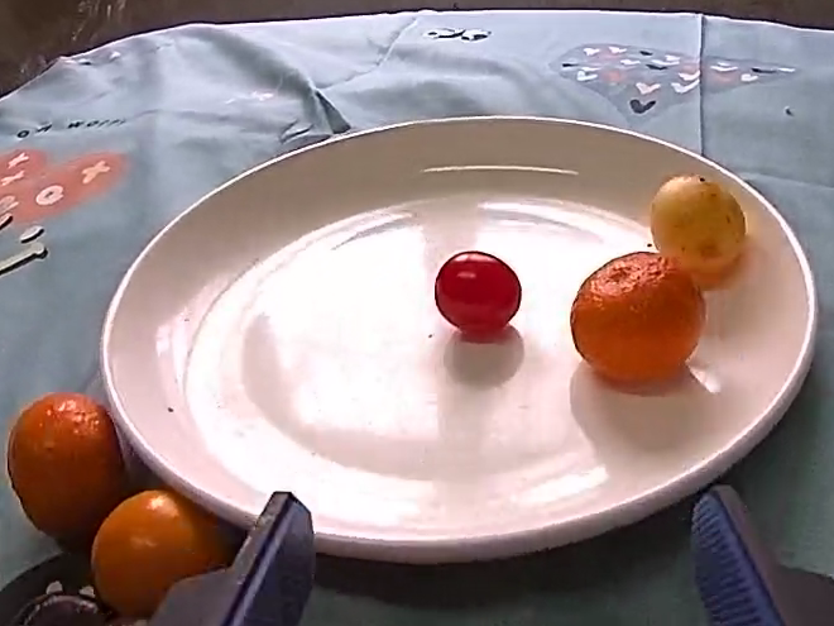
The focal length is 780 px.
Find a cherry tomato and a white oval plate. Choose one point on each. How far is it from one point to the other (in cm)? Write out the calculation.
Cherry tomato: at (479, 295), depth ≈ 27.2 cm
White oval plate: at (276, 340), depth ≈ 28.9 cm
Difference across the image ≈ 8.1 cm
Depth difference = 28.9 − 27.2 = 1.7 cm
Straight-line distance = √(difference across the image² + depth difference²) = √(8.1² + 1.7²) = 8.3 cm
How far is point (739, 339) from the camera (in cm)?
26.1
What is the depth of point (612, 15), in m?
0.60
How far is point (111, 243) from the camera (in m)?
0.36
